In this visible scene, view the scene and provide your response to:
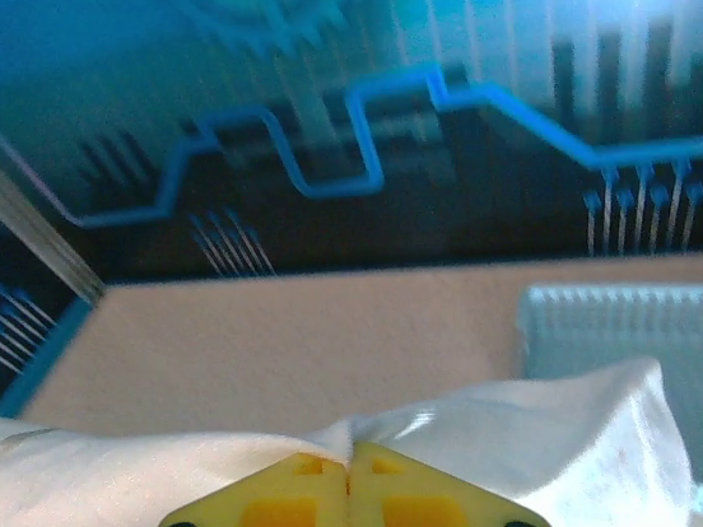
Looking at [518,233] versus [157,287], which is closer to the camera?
[518,233]

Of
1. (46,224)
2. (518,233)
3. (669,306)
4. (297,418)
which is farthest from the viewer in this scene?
(46,224)

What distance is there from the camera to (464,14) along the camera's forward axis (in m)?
0.52

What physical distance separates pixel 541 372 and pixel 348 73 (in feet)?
1.36

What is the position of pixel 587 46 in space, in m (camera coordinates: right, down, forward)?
(0.238, -0.219, 0.512)

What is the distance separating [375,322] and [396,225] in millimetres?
146

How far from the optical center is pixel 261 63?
0.60 m

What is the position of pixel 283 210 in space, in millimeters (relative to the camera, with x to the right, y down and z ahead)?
(-104, -80, 766)

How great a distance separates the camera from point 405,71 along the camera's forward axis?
572 millimetres

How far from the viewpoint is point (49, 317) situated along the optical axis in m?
0.94

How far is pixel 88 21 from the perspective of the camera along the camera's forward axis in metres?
0.61

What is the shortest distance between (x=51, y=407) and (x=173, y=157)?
0.45 meters

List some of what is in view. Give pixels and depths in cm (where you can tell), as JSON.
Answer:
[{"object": "ribbed wall", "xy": [633, 329], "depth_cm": 56.4}, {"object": "cloth", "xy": [544, 443]}]

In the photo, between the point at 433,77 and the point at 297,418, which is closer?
the point at 433,77

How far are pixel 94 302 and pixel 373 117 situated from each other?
707 millimetres

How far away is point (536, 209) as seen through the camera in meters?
0.66

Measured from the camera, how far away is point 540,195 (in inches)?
25.47

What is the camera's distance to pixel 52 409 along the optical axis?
77.9 centimetres
